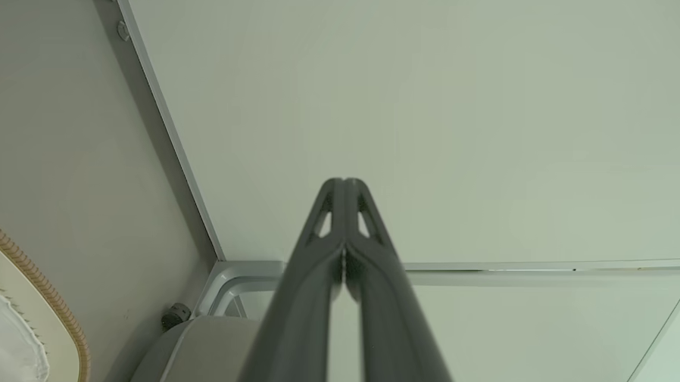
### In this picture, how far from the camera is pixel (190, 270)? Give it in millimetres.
Roughly 934 millimetres

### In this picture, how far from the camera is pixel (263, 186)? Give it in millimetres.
Roughly 810 millimetres

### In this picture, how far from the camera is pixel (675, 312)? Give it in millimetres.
Roughly 933 millimetres

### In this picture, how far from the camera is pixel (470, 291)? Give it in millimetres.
Roughly 957 millimetres

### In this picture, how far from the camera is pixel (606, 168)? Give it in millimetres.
Roughly 715 millimetres

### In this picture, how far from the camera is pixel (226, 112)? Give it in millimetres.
Roughly 706 millimetres

